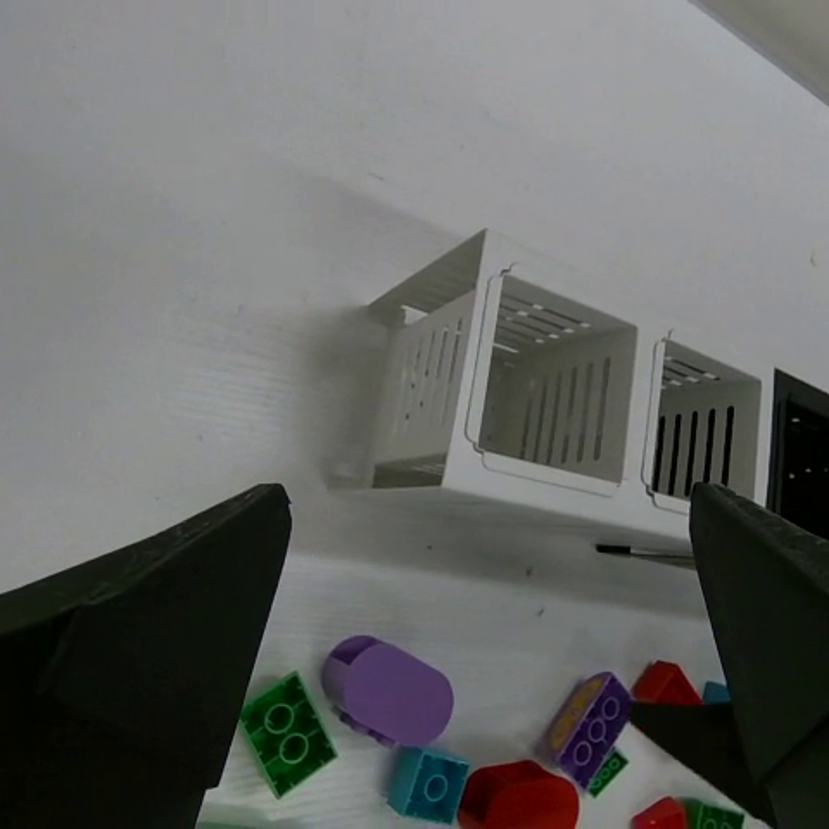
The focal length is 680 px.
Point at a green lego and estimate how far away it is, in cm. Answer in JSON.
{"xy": [282, 724], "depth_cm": 31.3}
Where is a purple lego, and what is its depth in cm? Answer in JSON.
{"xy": [386, 691], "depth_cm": 33.0}
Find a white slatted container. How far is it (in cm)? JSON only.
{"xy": [534, 406], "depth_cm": 37.2}
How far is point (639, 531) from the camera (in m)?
0.311
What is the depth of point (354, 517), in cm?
36.3
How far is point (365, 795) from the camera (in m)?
0.348
